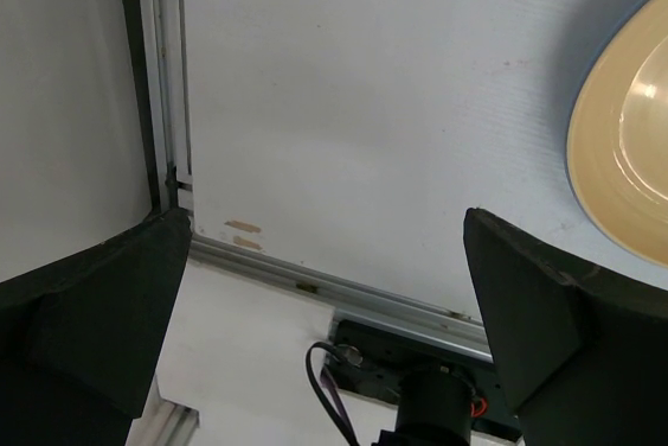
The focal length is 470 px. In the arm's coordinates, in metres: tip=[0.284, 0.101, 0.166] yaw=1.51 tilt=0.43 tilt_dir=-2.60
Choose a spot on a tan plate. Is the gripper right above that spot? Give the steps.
Tan plate: pixel (641, 140)
Where the gripper would land: (395, 67)
Error right in the picture ≈ 0.140 m
Error up in the picture ≈ -0.029 m
Picture right, in the arm's axes = (cos(yaw), sin(yaw)) = (cos(1.51), sin(1.51)) = (0.061, 0.998)
Picture up, in the arm's axes = (-sin(yaw), cos(yaw)) = (-0.998, 0.061)
Move = error right × picture right + error up × picture up = 0.140 × (0.061, 0.998) + (-0.029) × (-0.998, 0.061) = (0.037, 0.138) m
Goal = tip + move = (0.284, 0.101) + (0.037, 0.138) = (0.321, 0.239) m
Length of the move = √(0.037² + 0.138²) = 0.143 m
Lined up (within 0.02 m)? 0.143 ≥ 0.02, so no
